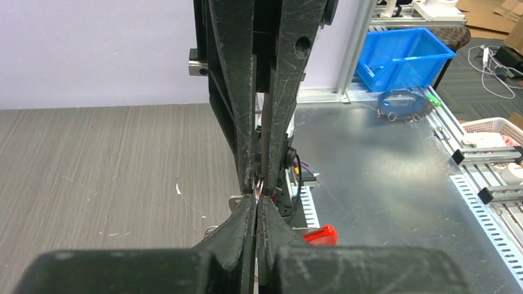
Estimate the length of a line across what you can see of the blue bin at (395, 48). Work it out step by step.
Actual size ≈ 18.3 cm
Edge pixels: (402, 29), (408, 87)
Apparent size = sqrt((408 - 402)^2 + (87 - 29)^2) = 58 px
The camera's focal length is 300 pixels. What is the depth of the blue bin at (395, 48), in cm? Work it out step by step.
Distance from the camera = focal length * actual size / apparent size = 300 * 18.3 / 58 = 94.7 cm
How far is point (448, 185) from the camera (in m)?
0.673
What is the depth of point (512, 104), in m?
2.261
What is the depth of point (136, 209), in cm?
59.7
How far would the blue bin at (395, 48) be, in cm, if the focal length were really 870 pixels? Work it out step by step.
Distance from the camera = focal length * actual size / apparent size = 870 * 18.3 / 58 = 274.5 cm
